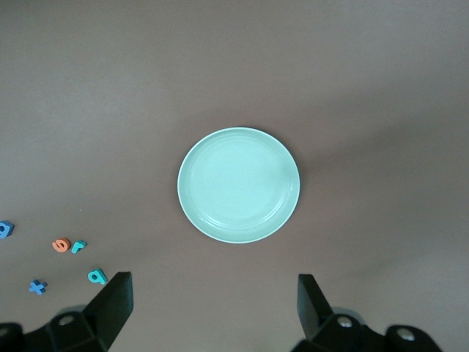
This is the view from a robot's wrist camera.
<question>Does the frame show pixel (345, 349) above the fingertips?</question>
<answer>No.</answer>
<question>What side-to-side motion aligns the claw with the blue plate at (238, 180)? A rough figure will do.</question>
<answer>Right 0.02 m.</answer>
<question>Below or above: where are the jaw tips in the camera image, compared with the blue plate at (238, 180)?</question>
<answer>Below.</answer>
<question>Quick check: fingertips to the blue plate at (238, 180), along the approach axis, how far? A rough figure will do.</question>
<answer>0.32 m.</answer>
